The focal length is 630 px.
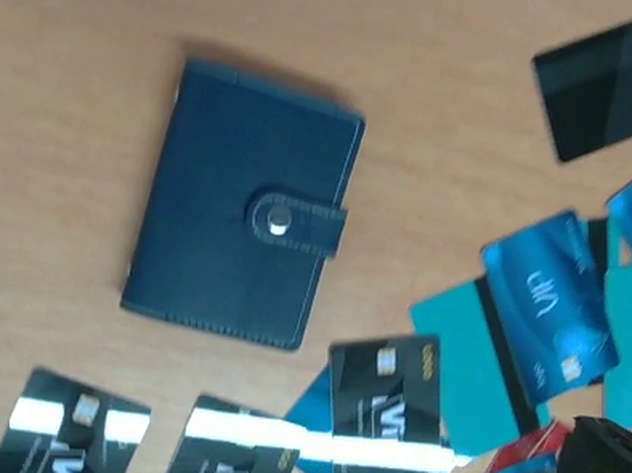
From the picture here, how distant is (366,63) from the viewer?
0.276 m

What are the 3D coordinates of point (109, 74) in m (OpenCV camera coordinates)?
(-0.084, -0.066, 0.247)

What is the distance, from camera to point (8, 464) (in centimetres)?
25.5

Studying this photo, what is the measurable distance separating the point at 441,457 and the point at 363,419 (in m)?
0.047

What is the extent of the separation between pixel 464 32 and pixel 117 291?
7.52 inches

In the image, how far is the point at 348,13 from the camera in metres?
0.271

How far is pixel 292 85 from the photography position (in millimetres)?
269

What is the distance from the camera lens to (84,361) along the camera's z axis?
0.259 metres

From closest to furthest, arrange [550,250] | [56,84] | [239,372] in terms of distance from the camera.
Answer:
[56,84], [239,372], [550,250]

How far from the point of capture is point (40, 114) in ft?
0.793

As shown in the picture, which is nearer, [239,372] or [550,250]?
[239,372]

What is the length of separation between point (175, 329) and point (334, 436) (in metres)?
0.091

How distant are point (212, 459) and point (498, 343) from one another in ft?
0.477

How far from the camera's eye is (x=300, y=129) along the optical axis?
0.254m

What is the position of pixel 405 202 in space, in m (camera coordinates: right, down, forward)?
(0.040, -0.015, 0.290)

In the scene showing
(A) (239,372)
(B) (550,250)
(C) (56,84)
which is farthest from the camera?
(B) (550,250)

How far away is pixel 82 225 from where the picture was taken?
0.252 m

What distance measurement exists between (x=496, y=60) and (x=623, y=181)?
9.1cm

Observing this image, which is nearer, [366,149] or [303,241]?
[303,241]

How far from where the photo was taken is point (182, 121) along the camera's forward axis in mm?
243

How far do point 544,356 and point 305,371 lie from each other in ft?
0.396

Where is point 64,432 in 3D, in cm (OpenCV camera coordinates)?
(-10.7, 8.3, 26.0)

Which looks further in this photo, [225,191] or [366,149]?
[366,149]
